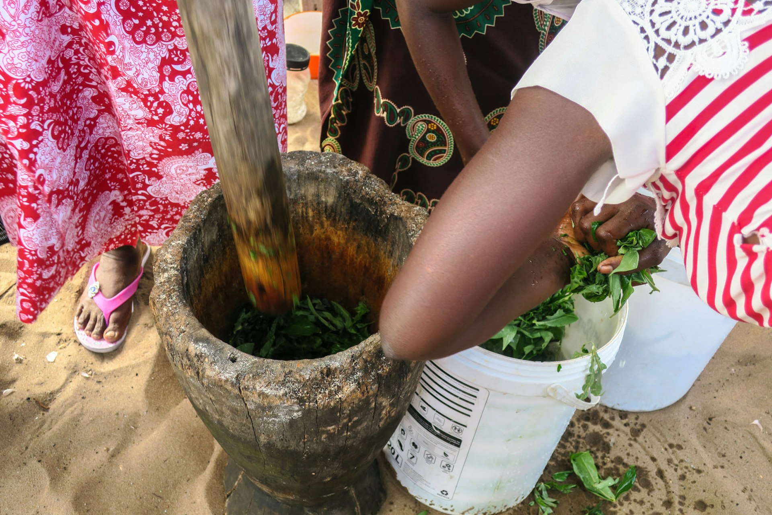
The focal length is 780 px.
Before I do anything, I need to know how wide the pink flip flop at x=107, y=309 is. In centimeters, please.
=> 8.2 cm.
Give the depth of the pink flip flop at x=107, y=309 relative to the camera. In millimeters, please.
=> 1380 mm.
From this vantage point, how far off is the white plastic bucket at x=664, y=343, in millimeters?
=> 1252 mm.
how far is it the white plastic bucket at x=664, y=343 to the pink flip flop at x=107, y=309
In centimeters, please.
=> 94.4 cm.
